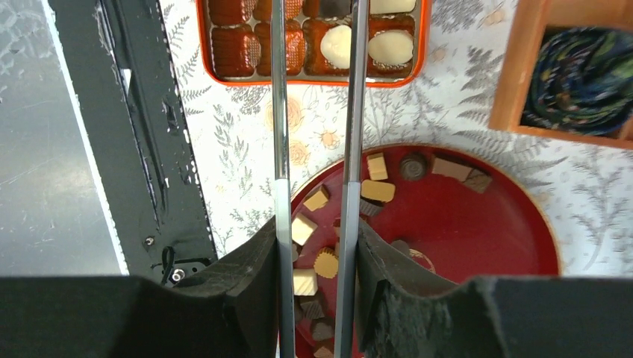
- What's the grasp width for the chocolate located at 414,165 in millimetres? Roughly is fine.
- 26 millimetres
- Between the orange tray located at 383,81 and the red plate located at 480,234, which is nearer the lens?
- the orange tray
